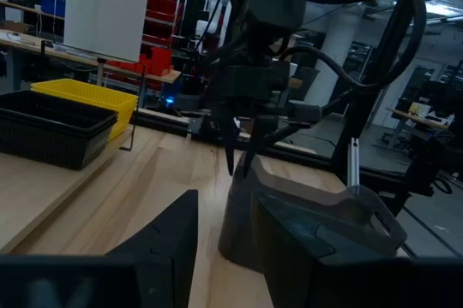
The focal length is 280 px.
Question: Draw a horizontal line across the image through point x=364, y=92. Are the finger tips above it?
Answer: No.

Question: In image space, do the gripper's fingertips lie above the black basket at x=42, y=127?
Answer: No.

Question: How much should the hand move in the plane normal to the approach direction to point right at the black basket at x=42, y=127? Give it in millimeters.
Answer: Go 211 mm to the left and 28 mm down.

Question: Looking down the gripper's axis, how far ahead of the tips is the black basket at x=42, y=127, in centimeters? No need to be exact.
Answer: Close to 24 cm.

